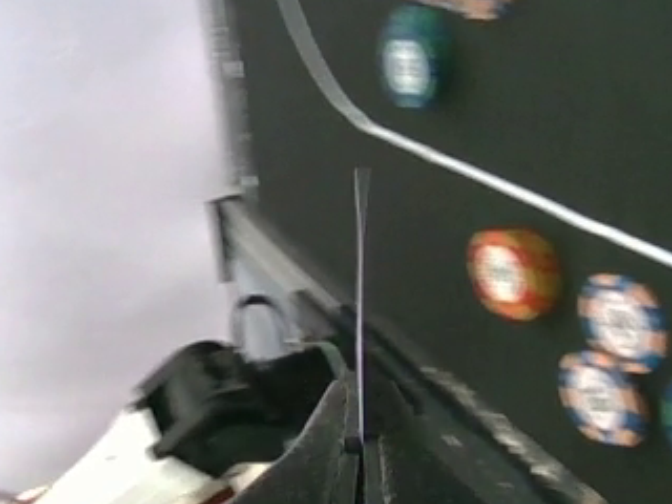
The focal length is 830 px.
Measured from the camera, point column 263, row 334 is 839 millimeters away.
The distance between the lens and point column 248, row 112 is 696 millimeters.
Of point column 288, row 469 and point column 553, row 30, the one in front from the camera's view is point column 288, row 469.
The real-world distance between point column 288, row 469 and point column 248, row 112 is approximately 617 millimeters.
